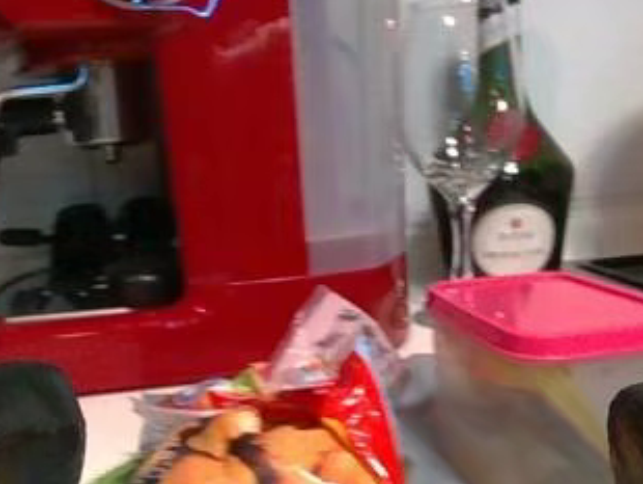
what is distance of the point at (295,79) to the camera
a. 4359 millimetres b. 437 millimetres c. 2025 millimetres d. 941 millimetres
b. 437 millimetres
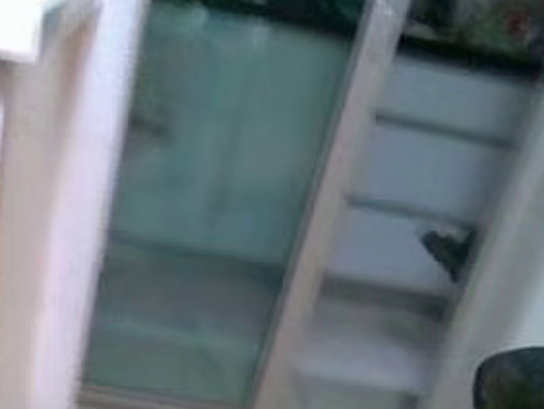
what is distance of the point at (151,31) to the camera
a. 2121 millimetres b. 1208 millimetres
b. 1208 millimetres
